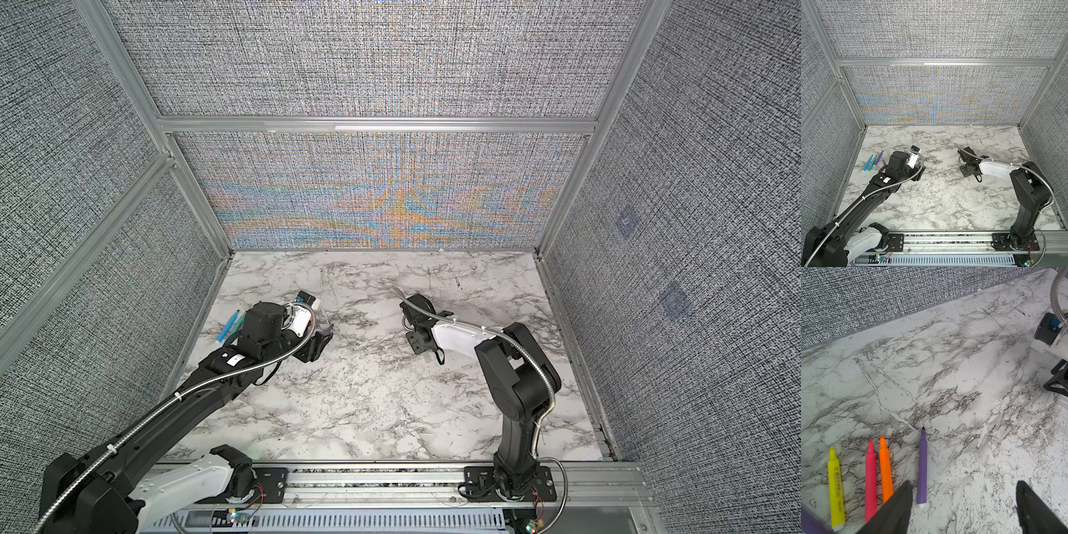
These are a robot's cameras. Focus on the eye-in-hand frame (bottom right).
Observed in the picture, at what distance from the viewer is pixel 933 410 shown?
31.5cm

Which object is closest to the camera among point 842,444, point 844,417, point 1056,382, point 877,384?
point 1056,382

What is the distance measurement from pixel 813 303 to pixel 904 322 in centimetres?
19.8

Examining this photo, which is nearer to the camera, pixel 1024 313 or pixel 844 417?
pixel 844 417

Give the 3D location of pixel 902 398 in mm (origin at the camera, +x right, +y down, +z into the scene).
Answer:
(-63, -3, 337)

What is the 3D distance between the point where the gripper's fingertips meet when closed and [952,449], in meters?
0.19

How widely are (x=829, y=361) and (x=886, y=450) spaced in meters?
0.26

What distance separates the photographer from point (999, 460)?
0.25 meters

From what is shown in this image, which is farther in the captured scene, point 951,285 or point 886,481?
point 951,285

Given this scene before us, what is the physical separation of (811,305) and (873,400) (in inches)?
10.70

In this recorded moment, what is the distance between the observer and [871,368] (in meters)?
0.39

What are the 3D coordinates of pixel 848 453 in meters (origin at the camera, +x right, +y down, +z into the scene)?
(-0.150, 0.089, 0.301)

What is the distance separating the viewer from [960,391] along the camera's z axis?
1.071 feet

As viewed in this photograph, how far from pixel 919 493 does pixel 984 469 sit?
0.11 meters

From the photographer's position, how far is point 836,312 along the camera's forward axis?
1.447 ft

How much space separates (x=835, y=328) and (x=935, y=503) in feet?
1.57

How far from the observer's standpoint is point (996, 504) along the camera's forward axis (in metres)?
0.23

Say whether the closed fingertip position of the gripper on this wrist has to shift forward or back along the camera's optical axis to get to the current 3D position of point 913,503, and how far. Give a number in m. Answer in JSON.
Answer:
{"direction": "forward", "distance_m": 0.155}

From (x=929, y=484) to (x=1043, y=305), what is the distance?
57.6 centimetres

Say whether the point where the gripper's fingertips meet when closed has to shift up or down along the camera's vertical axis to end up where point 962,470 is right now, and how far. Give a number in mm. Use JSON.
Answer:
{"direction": "down", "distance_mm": 64}

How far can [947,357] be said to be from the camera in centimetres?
37.4

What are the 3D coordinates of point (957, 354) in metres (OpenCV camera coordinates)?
(0.059, -0.110, 0.376)

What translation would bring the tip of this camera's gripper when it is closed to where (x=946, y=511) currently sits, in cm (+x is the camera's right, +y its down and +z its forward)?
(0.1, 11.3, 14.2)

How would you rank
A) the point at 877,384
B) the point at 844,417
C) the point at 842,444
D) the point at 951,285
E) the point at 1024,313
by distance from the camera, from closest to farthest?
the point at 842,444 < the point at 844,417 < the point at 877,384 < the point at 1024,313 < the point at 951,285

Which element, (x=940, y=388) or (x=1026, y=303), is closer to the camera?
(x=940, y=388)

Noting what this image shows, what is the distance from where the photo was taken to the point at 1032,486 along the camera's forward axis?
0.23 meters

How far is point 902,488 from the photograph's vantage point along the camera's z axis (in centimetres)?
8.7
